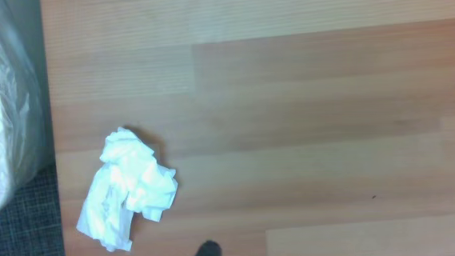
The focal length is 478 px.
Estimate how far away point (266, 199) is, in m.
0.441
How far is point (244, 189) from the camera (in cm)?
44.1
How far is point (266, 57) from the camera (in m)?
0.442
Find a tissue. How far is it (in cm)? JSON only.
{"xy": [126, 189], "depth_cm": 42.7}
